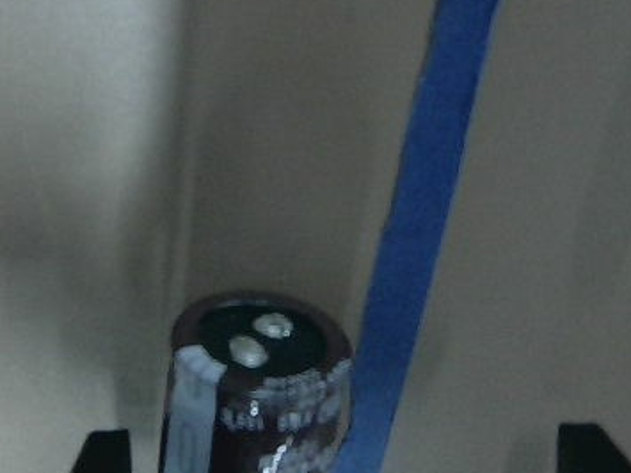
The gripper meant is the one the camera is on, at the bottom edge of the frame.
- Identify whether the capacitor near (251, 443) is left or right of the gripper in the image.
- left
